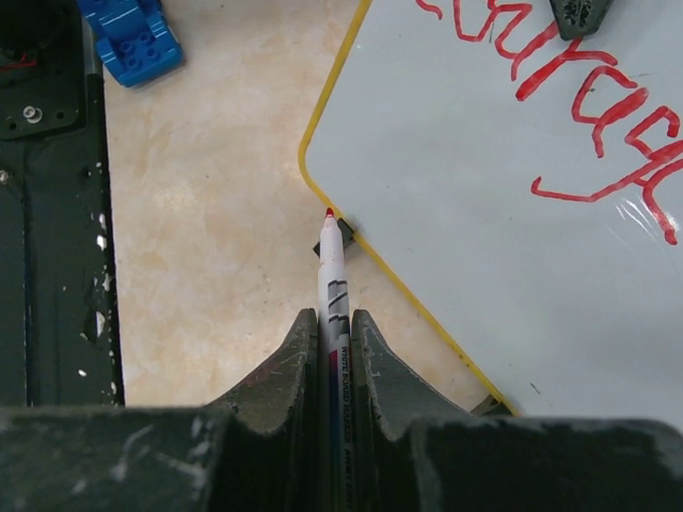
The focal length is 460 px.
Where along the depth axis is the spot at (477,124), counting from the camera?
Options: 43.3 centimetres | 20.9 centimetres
20.9 centimetres

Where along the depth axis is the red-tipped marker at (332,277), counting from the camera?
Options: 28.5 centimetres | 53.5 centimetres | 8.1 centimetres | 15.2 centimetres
15.2 centimetres

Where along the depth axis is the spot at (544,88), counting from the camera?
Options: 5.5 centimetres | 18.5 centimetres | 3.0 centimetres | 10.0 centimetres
18.5 centimetres

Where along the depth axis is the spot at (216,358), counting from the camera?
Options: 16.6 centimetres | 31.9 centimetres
31.9 centimetres

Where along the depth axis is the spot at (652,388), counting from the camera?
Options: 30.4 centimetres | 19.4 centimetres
19.4 centimetres

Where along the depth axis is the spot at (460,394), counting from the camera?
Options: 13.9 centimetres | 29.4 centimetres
29.4 centimetres

